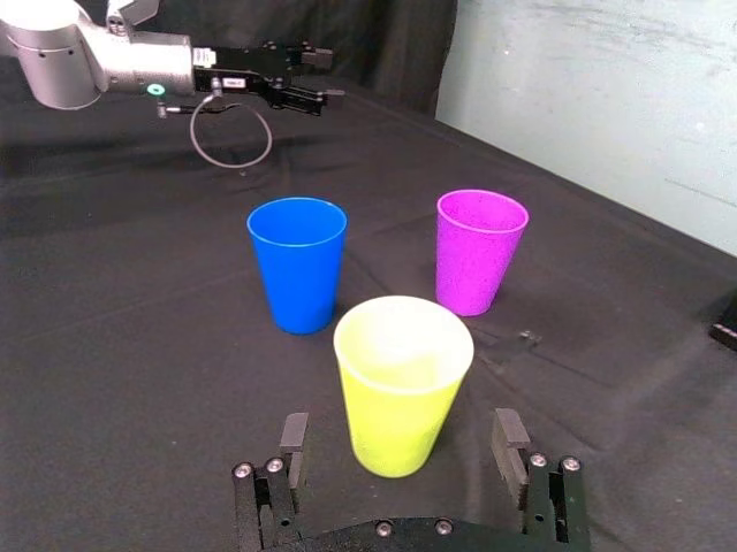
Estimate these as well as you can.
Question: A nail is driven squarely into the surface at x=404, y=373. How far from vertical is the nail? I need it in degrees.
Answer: 72°

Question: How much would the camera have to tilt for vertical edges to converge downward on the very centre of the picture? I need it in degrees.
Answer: 54°

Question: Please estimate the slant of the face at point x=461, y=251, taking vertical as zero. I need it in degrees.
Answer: 8°

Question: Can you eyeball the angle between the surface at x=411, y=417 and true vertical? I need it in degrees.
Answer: 9°

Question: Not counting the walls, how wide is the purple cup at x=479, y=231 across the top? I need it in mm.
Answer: 61 millimeters

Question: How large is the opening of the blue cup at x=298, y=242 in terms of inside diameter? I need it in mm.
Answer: 59 millimeters

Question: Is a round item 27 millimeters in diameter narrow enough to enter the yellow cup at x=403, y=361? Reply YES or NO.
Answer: YES

